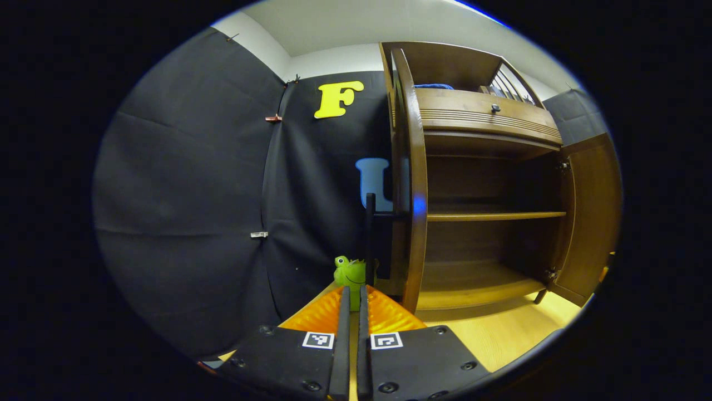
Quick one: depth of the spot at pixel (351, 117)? 0.884 m
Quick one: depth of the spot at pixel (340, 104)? 0.894 m
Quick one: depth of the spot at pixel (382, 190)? 0.861 m
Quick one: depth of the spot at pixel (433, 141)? 0.439 m
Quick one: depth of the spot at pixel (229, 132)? 0.584 m
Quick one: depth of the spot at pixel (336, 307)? 0.094 m
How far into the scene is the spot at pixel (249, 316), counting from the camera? 0.631 m
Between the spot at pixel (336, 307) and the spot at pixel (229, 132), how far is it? 0.851 m
